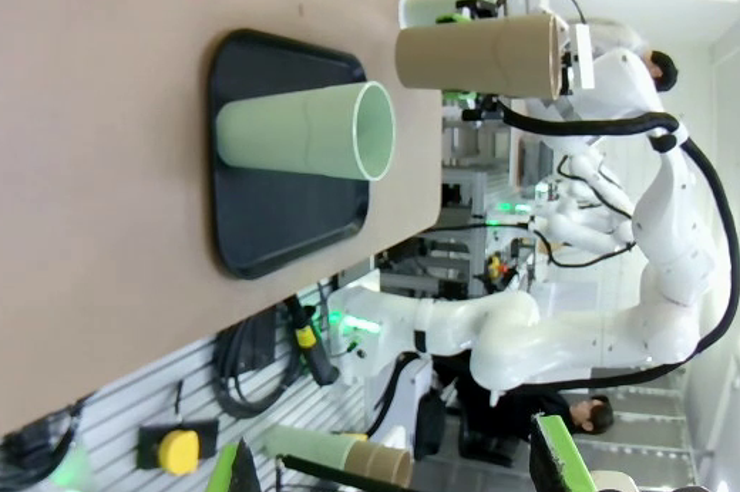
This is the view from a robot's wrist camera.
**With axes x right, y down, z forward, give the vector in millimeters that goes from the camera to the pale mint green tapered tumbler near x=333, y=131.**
(-27, -94, 415)

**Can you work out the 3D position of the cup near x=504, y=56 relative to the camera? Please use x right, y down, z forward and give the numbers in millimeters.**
(130, -181, 457)

